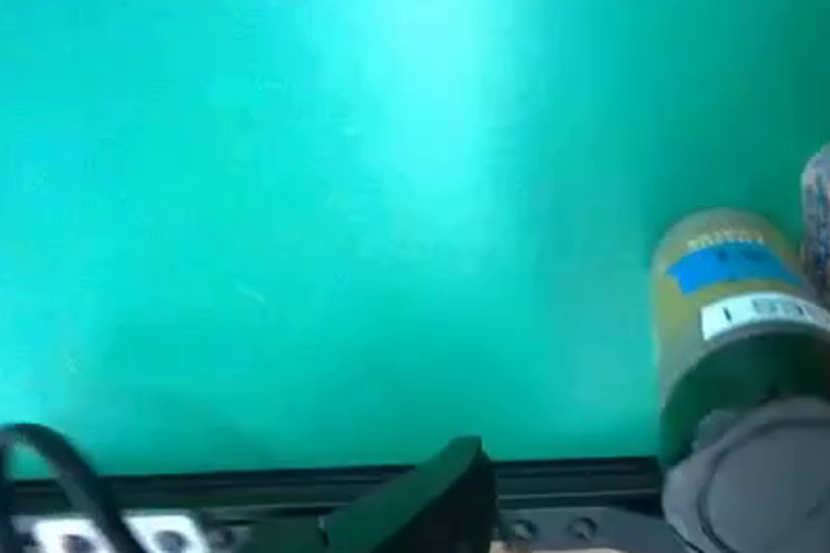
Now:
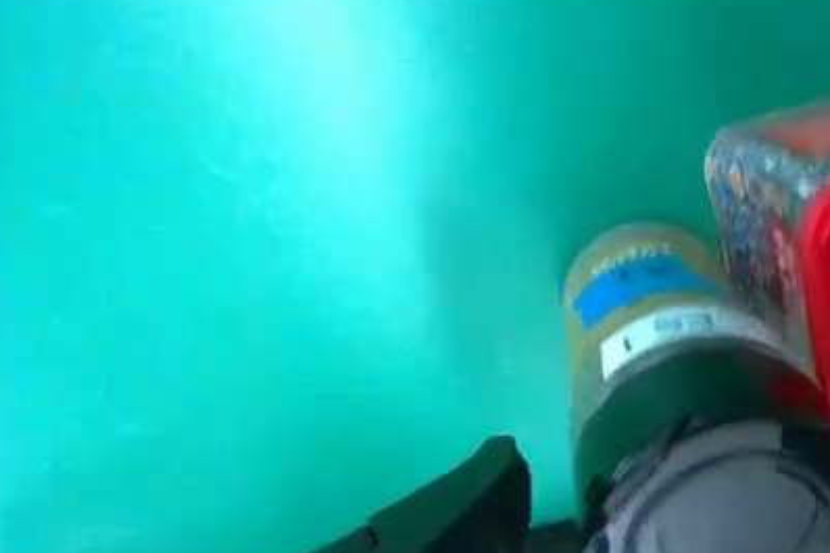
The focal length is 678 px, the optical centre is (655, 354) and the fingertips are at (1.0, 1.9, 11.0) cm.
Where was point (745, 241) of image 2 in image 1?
[826, 246]
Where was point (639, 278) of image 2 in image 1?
[736, 261]
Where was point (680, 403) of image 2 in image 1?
[767, 374]
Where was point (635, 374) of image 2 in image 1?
[730, 341]
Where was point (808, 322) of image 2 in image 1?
out of view
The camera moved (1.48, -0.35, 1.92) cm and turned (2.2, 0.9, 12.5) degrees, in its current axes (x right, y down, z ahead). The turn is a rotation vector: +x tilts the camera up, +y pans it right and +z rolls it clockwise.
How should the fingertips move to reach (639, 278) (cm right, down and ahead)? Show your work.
Same point in image 1: (736, 261)
Lens distortion: small
With the camera's turn undone = (736, 261) rotated by (-2.2, -0.9, -12.5) degrees = (706, 273)
Disparity in x = 706 - 639 = 67 px
Pixels from centre = 706 - 655 = 51 px
Depth = (focal length * move right - pixels from centre * move ahead) / disparity = (678 * 1.48 - 51 * 1.92) / 67 = (1003.44 - 97.92) / 67 = 905.52 / 67 = 13.5 cm
Right of the camera = (x - centre x) * depth / focal length = (639 - 655) * 13.5 / 678 = -0.3 cm
Down from the camera = (y - centre y) * depth / focal length = (278 - 354) * 13.5 / 678 = -1.5 cm
Offset = (right, down, depth) - fingertips = (-0.3, -1.5, 13.5) - (1.0, 1.9, 11.0) = (-1.3, -3.4, 2.5) cm
Between the fingers? no
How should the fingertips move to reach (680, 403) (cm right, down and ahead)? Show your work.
Same point in image 1: (767, 374)
Lens distortion: small
With the camera's turn undone = (767, 374) rotated by (-2.2, -0.9, -12.5) degrees = (761, 376)
Disparity in x = 761 - 680 = 81 px
Pixels from centre = 761 - 655 = 106 px
Depth = (focal length * move right - pixels from centre * move ahead) / disparity = (678 * 1.48 - 106 * 1.92) / 81 = (1003.44 - 203.52) / 81 = 799.92 / 81 = 9.9 cm
Right of the camera = (x - centre x) * depth / focal length = (680 - 655) * 9.9 / 678 = 0.4 cm
Down from the camera = (y - centre y) * depth / focal length = (403 - 354) * 9.9 / 678 = 0.7 cm
Offset = (right, down, depth) - fingertips = (0.4, 0.7, 9.9) - (1.0, 1.9, 11.0) = (-0.6, -1.2, -1.1) cm
Between the fingers? maybe
